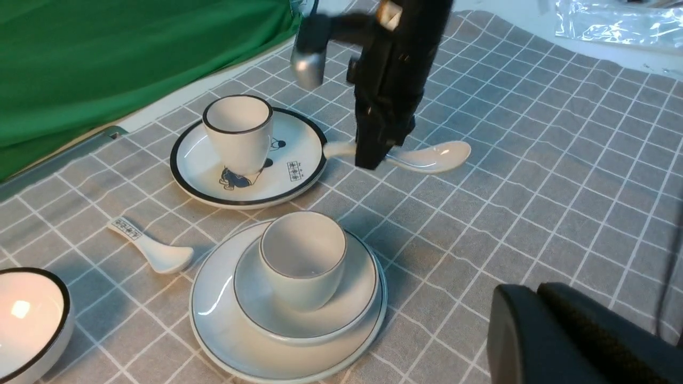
- camera to the cup at (302, 246) distance pls
[inches]
- 16.7 inches.
- Determine whether the cup at (302, 246) is wider than 1.5 inches. (Y/N)
- Y
